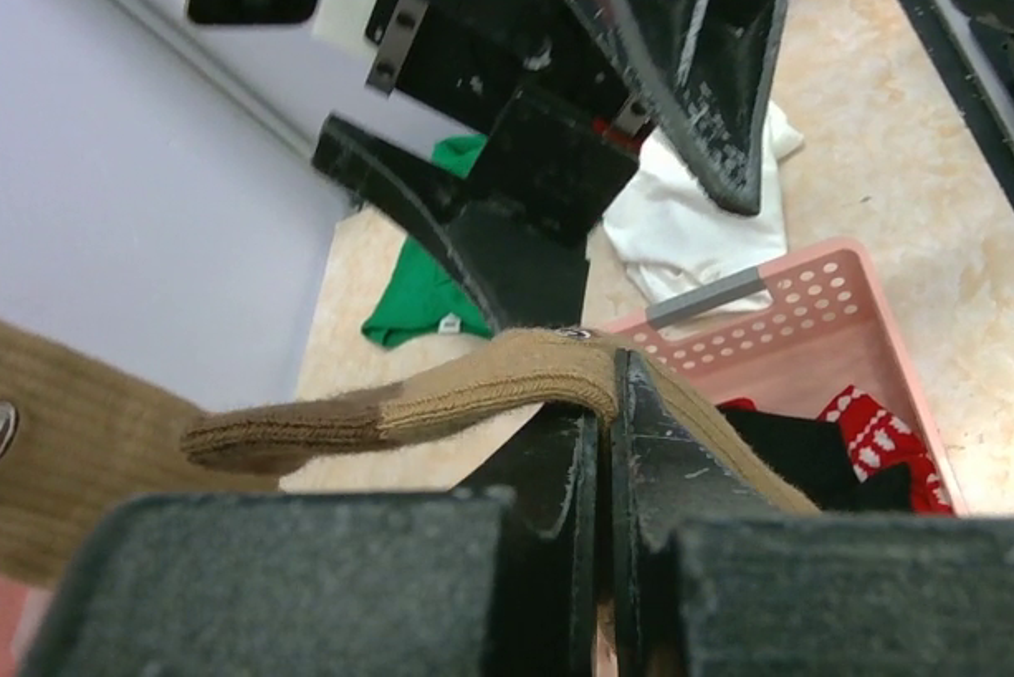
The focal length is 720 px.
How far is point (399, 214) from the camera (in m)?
0.241
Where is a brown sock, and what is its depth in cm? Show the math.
Pixel: (33, 432)
Edges: (35, 583), (94, 361)
Size in pixels = √((94 - 35)² + (583 - 361)²) = 230 px
True size ≈ 7.2 cm
Depth = focal length × true size / size in pixels = 720 × 7.2 / 230 = 22.5 cm
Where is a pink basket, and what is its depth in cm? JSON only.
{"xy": [779, 355], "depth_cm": 49.6}
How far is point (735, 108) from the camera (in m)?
0.180
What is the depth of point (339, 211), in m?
0.964
